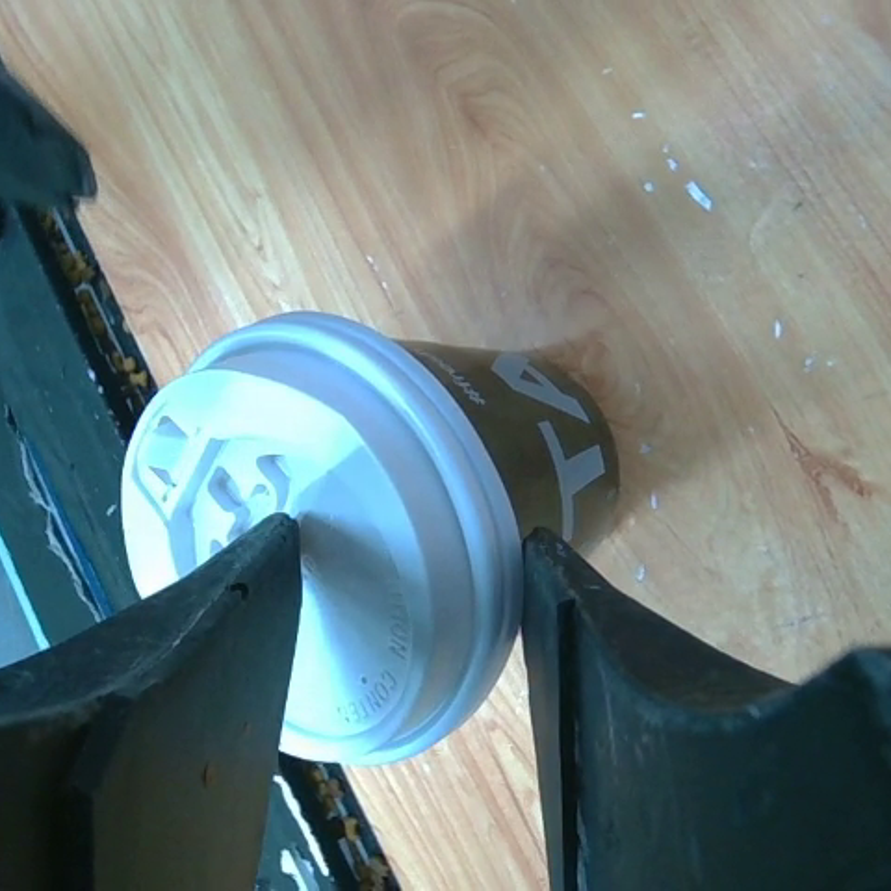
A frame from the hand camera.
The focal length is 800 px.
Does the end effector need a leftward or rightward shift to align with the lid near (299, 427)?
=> left
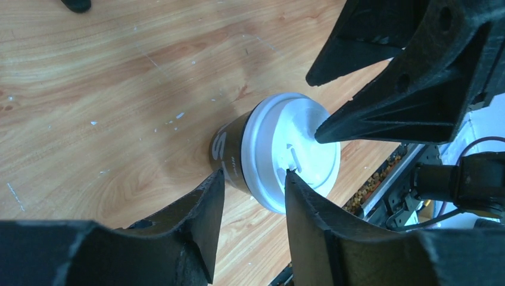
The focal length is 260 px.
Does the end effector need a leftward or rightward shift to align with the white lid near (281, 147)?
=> right
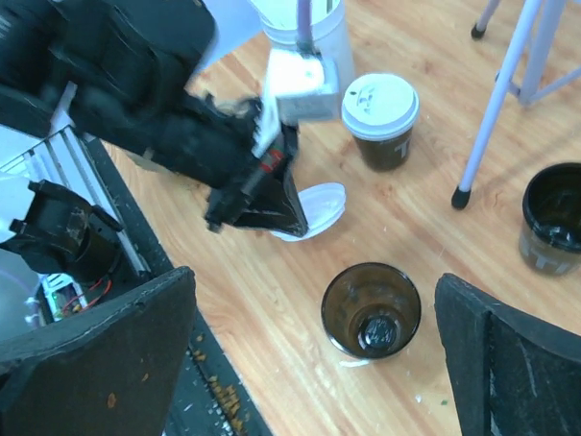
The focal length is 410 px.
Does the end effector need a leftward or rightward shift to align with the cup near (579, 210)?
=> right
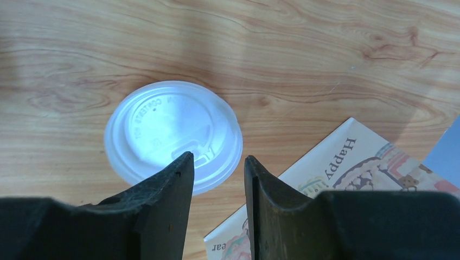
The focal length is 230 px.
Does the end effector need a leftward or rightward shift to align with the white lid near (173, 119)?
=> left
